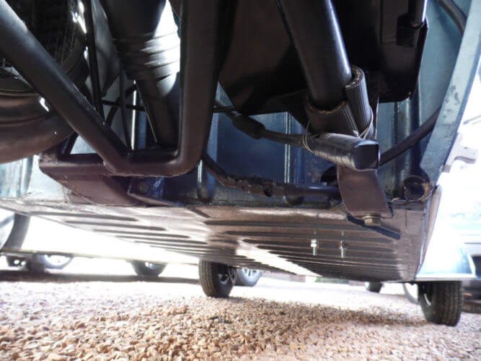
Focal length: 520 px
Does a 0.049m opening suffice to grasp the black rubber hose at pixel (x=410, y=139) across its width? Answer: Yes.
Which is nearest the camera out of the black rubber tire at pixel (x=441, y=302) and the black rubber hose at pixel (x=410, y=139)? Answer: black rubber hose
